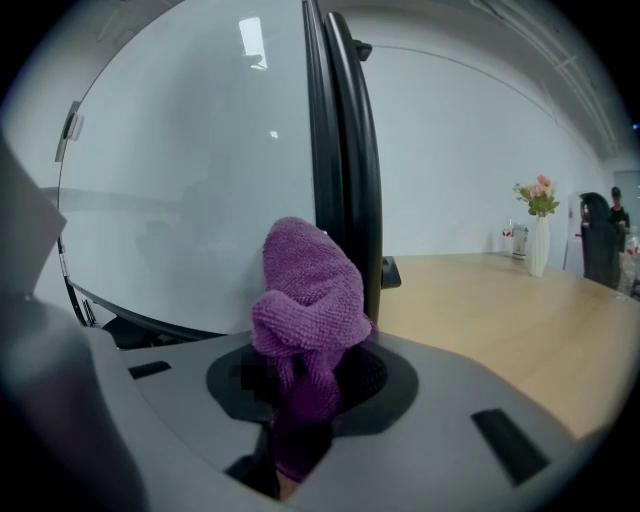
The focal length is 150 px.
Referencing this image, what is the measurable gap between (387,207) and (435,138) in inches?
19.93

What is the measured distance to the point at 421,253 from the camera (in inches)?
25.85

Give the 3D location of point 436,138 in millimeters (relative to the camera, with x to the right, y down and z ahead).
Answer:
(643, -596, 565)

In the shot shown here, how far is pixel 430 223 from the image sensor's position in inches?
25.09

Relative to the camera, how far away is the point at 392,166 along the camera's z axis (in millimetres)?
610

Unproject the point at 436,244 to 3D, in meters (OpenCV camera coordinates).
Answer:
(0.614, -0.028, 0.650)

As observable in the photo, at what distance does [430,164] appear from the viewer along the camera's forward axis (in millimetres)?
594

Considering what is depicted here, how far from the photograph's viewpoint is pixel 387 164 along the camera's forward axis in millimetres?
609

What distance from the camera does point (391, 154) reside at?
0.60 meters

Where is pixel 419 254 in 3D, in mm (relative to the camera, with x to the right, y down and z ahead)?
(510, 22, 659)

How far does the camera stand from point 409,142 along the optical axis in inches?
23.10

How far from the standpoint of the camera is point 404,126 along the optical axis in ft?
1.88

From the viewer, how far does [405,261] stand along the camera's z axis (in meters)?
0.62
